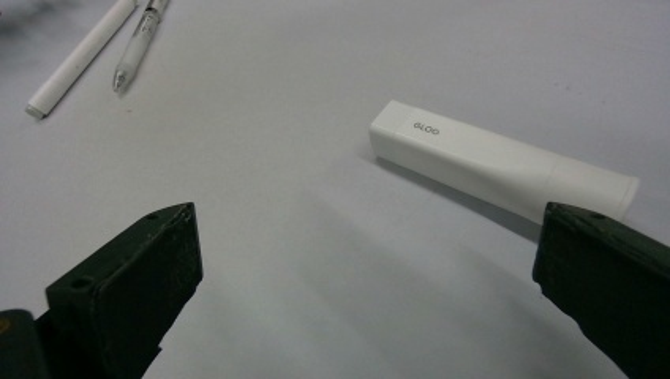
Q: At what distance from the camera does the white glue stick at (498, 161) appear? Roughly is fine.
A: Seen from the camera, the white glue stick at (498, 161) lies at a depth of 12 cm.
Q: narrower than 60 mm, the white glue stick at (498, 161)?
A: Yes
